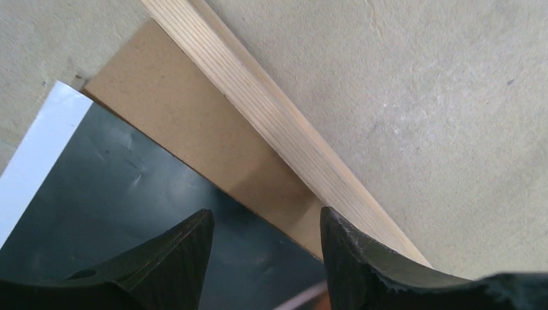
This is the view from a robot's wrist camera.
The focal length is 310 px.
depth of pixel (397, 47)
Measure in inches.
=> 5.8 inches
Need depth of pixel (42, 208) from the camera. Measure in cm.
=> 16.5 centimeters
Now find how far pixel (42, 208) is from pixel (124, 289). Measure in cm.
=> 13.9 centimeters
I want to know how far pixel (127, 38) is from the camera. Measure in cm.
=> 14.6 centimeters
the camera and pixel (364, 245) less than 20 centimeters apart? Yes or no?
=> Yes
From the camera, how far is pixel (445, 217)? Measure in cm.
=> 17.1 centimeters
